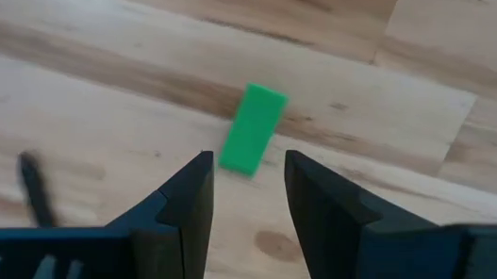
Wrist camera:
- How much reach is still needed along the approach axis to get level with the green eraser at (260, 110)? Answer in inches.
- Roughly 1.7 inches ahead of the tips.
